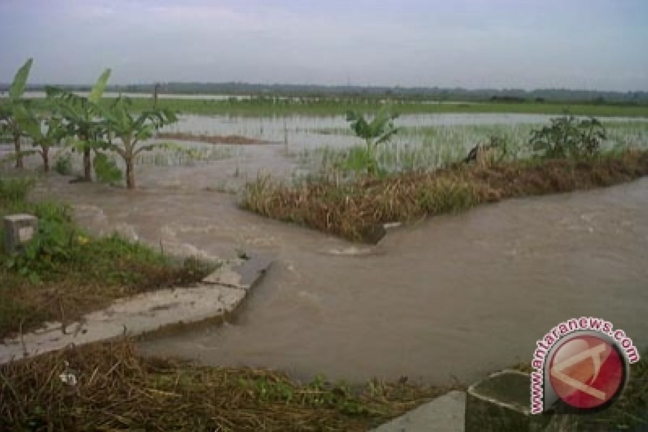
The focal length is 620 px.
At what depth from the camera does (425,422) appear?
2973mm

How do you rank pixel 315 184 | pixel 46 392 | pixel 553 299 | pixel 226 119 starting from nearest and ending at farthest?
pixel 46 392
pixel 553 299
pixel 315 184
pixel 226 119

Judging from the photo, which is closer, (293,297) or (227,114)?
(293,297)

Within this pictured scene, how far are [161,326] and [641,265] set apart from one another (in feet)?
18.1

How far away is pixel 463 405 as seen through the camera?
3.15 m

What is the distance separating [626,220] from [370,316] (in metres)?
6.23

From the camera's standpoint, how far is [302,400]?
3414mm

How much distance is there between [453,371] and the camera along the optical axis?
166 inches

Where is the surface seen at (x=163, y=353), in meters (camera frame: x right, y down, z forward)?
(-1.09, 0.93, 4.19)

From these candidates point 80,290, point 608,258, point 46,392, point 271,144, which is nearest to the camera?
point 46,392

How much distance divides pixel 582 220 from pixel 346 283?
16.7 ft

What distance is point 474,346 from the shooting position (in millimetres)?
4613

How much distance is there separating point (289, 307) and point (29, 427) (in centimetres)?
273

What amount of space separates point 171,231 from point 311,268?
221 centimetres

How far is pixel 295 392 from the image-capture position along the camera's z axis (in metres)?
3.49

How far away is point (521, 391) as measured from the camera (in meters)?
1.88

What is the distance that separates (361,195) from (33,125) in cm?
607

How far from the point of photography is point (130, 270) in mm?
5449

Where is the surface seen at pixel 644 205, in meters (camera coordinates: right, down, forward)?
(5.60, -0.18, 10.78)

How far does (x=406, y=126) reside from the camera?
84.9 feet

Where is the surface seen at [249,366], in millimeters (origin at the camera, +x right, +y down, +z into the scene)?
(-488, 985, 4027)

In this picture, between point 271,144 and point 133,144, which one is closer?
point 133,144

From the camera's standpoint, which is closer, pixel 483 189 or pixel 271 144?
pixel 483 189
